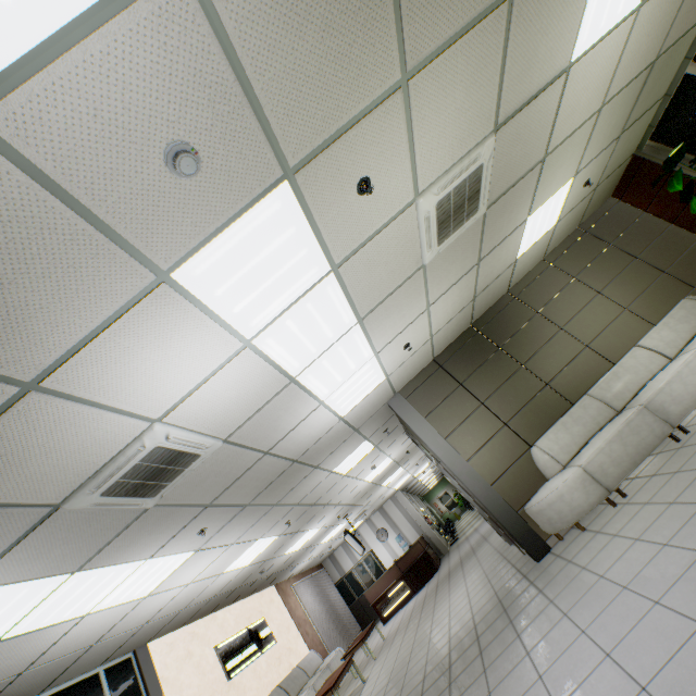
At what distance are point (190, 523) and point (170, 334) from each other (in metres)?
3.39

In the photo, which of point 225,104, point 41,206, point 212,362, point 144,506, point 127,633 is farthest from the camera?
point 127,633

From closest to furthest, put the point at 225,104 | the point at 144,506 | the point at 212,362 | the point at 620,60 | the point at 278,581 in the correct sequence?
1. the point at 225,104
2. the point at 212,362
3. the point at 144,506
4. the point at 620,60
5. the point at 278,581

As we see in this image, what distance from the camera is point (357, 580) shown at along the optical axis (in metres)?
15.5

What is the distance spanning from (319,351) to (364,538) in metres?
15.6

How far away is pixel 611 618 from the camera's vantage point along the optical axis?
2.69 m

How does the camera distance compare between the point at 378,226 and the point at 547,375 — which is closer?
the point at 378,226

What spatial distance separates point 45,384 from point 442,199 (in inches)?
134

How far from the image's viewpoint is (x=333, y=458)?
267 inches

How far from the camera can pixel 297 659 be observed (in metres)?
10.3

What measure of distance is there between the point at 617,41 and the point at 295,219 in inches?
158

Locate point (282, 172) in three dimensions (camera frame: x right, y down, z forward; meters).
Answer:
(-0.41, -1.09, 2.17)

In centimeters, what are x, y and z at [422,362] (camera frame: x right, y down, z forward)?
(137, 27, 639)

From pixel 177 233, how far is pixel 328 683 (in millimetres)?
8967

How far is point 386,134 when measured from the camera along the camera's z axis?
2.48 meters

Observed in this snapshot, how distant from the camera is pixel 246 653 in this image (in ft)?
28.8

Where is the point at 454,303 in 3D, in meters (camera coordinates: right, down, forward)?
(1.67, -0.69, 5.47)

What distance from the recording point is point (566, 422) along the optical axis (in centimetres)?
555

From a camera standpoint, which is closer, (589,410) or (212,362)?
(212,362)

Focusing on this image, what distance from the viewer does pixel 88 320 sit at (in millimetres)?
2004

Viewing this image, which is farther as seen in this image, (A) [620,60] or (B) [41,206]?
(A) [620,60]

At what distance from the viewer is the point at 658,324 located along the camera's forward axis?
5.83 m

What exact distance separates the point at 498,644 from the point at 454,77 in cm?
552
